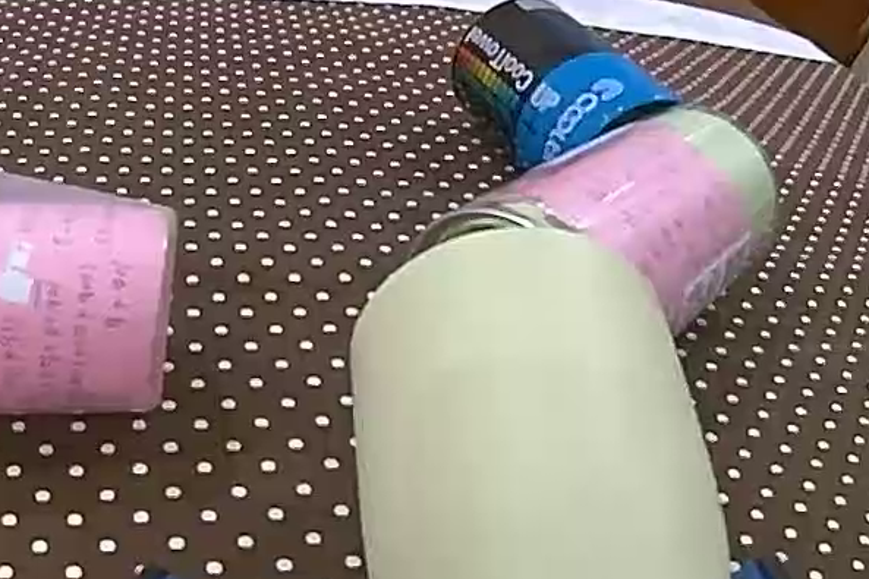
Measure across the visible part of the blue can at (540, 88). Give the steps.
Actual size: about 5.8 cm
Edges: (492, 125), (603, 41)
Size in pixels = sqrt((603 - 492)^2 + (125 - 41)^2) = 139 px
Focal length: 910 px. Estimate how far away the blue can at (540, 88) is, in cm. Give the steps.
Depth = focal length * actual size / size in pixels = 910 * 5.8 / 139 = 38.0 cm
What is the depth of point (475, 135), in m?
0.412
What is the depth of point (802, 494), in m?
0.268
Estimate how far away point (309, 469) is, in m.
0.239
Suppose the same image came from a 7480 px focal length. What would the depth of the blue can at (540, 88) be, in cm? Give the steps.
Depth = focal length * actual size / size in pixels = 7480 * 5.8 / 139 = 312.1 cm
